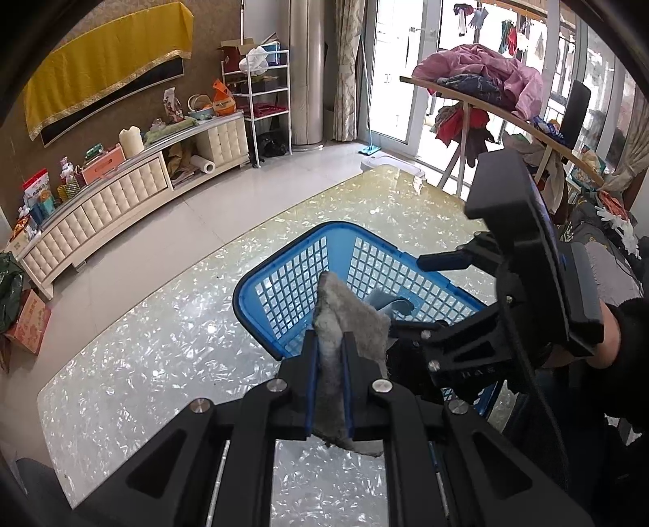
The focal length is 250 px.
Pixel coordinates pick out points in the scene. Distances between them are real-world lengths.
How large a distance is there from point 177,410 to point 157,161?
1.37 m

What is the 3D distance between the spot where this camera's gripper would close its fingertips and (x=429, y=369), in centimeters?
7.0

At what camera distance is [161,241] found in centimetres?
109.3

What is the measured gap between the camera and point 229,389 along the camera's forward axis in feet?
0.94

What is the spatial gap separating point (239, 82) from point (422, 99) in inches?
50.65

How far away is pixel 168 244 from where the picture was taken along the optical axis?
1.08m

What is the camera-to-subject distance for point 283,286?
0.29 m

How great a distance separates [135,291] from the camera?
0.89 meters

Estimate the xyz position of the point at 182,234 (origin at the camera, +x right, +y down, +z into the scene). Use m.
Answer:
(-0.752, -0.195, 1.125)

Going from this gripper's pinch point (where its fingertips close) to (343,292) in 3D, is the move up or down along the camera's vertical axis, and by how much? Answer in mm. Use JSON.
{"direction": "up", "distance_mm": 23}

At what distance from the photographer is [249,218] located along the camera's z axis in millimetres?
1215

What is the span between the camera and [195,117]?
1146 mm

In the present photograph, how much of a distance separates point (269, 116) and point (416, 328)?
168.9cm

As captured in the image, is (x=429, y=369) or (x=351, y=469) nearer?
(x=429, y=369)

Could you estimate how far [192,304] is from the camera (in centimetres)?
37.2

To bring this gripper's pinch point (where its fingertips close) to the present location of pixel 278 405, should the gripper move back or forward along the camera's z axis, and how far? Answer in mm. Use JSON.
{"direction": "back", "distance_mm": 60}

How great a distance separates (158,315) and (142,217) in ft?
3.99

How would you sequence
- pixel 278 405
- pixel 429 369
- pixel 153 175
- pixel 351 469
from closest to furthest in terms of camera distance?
1. pixel 278 405
2. pixel 429 369
3. pixel 351 469
4. pixel 153 175

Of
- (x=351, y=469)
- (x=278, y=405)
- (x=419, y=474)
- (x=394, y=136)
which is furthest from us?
(x=394, y=136)

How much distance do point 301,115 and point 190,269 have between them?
64.30 inches

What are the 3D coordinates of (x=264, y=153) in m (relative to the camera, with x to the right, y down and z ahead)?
(-0.460, -0.866, 1.630)

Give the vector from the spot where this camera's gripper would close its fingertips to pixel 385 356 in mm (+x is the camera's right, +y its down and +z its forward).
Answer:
(38, 21, 24)

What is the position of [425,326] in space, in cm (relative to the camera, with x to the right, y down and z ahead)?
(7.1, 4.0, 16.7)

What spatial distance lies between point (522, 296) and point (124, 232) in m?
1.72

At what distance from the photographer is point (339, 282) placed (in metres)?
0.14

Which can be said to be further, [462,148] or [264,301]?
[462,148]

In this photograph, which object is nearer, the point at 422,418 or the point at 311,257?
the point at 422,418
